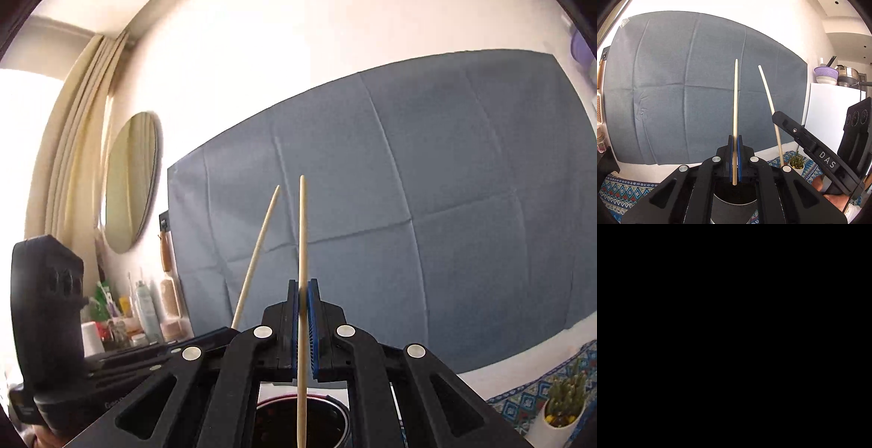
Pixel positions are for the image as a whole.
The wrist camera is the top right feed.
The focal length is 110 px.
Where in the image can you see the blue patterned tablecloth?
[617,187]

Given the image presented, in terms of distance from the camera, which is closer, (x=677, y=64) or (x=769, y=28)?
(x=677, y=64)

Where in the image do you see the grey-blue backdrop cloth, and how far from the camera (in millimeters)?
[674,94], 302 millimeters

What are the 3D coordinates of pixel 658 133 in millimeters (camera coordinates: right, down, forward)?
(-264, 74, 298)

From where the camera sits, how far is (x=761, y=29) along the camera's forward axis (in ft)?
1.269

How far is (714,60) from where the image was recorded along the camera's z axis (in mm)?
339

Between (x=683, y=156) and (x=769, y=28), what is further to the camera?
(x=769, y=28)

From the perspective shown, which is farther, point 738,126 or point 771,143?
point 771,143

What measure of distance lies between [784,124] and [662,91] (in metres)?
0.344

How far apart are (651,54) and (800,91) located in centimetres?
83.3

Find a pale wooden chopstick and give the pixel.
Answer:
(735, 110)

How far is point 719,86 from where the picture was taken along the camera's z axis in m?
0.367

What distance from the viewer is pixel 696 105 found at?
1.130 ft

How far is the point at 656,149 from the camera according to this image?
0.303 metres

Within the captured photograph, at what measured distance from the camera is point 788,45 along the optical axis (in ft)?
1.611

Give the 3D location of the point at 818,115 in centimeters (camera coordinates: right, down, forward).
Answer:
(65.6, 2.4, 62.9)

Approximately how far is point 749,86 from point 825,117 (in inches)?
25.90

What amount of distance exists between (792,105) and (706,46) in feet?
1.907

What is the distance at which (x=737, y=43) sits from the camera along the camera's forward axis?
0.359 metres

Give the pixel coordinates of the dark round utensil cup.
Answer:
(734, 201)

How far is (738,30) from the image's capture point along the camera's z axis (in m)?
0.345
